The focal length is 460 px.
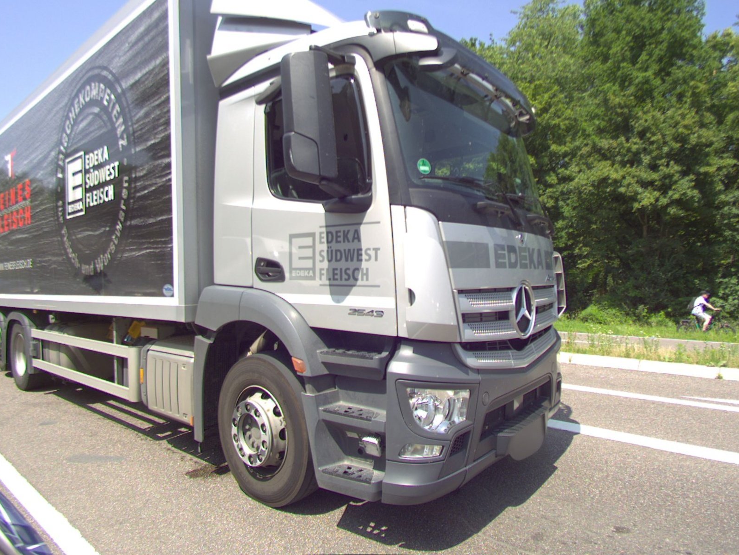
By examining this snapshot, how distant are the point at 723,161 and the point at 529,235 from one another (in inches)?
782

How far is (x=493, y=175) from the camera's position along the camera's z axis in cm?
273

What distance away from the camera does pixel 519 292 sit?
2905 mm

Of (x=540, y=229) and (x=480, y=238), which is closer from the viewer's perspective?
(x=480, y=238)

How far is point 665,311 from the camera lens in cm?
2043

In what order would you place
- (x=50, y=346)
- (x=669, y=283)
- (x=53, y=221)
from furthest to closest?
(x=669, y=283) → (x=50, y=346) → (x=53, y=221)

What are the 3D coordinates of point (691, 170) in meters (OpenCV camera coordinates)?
(12.91, -4.16, 18.61)

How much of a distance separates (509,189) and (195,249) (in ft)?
7.53

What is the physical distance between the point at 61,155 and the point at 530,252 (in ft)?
16.3

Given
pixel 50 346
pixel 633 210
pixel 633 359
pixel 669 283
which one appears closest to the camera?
pixel 50 346

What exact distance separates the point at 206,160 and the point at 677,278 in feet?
75.8

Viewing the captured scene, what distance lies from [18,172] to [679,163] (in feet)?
70.5

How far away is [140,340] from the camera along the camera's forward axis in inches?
198

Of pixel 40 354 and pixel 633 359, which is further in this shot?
pixel 633 359

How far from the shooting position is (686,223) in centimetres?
2125

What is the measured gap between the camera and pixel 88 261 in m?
4.43

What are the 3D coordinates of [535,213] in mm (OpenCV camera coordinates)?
(1131, -421, 3160)

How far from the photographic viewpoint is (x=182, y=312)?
3.38m

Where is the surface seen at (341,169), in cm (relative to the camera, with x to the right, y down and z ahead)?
(-27, -101, 441)

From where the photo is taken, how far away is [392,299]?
7.75 ft

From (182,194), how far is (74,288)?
221 centimetres

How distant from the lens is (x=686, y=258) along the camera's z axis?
2059cm

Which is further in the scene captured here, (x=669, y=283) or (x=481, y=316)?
(x=669, y=283)
